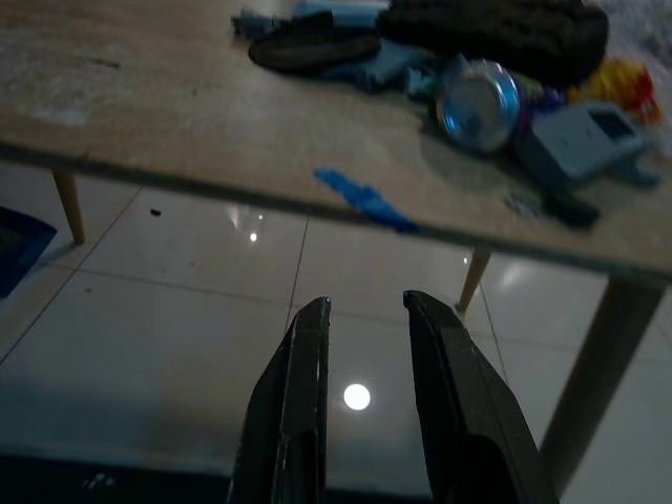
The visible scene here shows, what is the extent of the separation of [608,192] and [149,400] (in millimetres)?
874

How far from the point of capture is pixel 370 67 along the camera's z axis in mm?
376

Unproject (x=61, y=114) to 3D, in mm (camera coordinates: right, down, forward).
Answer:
(-163, -81, 259)

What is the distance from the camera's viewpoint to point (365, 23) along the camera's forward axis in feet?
1.37

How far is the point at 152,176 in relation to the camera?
23.5 centimetres

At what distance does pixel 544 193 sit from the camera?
28.9cm

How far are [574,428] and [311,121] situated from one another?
53.3 centimetres

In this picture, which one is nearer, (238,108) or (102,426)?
(238,108)

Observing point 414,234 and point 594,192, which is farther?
point 594,192

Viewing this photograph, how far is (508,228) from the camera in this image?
0.25 m

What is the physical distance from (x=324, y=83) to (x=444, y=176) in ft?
0.52

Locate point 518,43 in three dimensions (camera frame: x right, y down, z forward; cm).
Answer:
(14.9, -16.7, 34.7)

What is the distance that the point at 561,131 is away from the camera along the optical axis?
0.965 ft

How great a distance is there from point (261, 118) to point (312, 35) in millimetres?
168

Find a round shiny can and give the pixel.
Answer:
[477, 97]

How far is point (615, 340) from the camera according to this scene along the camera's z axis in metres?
0.50

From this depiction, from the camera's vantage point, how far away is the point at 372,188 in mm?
256

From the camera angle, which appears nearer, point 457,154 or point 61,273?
point 457,154
